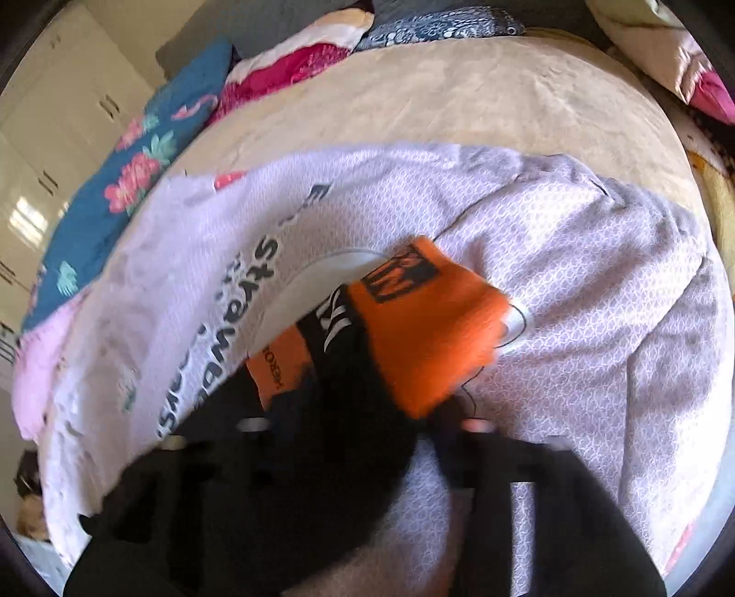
<question>Find the depth of the item at [349, 413].</question>
<answer>Estimated at 106 millimetres.</answer>
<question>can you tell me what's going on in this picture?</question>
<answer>a black and orange piece of fabric is in front of the gripper over a pale quilted bedspread, with colorful pillows and cream cabinets in the background.</answer>
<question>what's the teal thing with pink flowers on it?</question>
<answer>it looks like a floral pillow or cushion.</answer>
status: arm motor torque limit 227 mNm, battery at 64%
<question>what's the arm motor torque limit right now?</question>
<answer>227 mNm</answer>
<question>What width must the gripper clear to close on the orange cuff at [427, 331]?</question>
<answer>Roughly 55 millimetres.</answer>
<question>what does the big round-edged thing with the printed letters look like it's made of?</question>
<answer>soft quilted fabric</answer>
